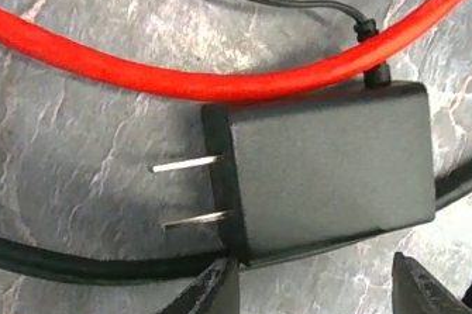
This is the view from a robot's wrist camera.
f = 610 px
> What would you say the width of the black adapter is, in cm?
3.4 cm
> The black adapter, length end to end, in cm?
5.2 cm
